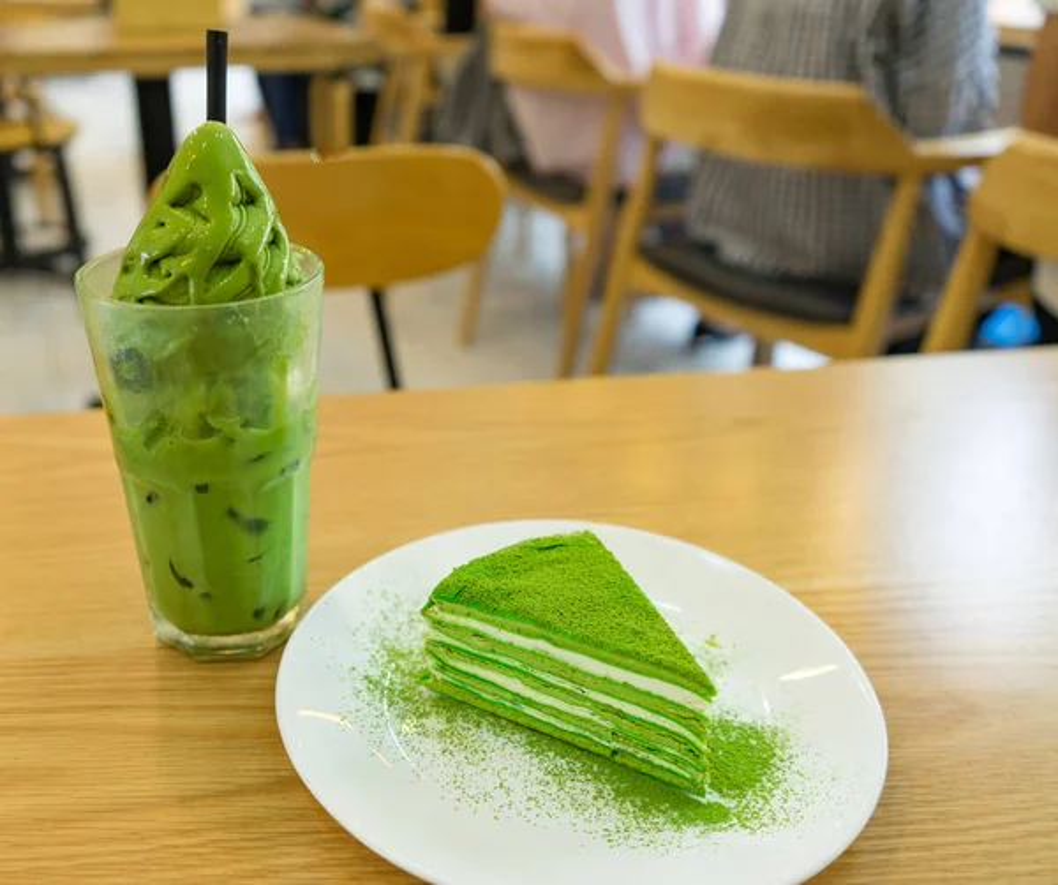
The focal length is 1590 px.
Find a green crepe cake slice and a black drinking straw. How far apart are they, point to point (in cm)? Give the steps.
Green crepe cake slice: pixel (572, 656), depth ≈ 55.5 cm
Black drinking straw: pixel (217, 76), depth ≈ 55.0 cm
Difference across the image ≈ 23.5 cm
Depth difference = 55.5 - 55.0 = 0.5 cm
Straight-line distance = √(difference across the image² + depth difference²) = √(23.5² + 0.5²) = 23.5 cm
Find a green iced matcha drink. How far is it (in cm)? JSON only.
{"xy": [210, 399], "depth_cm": 55.4}
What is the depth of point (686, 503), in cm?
71.6
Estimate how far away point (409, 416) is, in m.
0.790
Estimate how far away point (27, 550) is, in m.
0.658
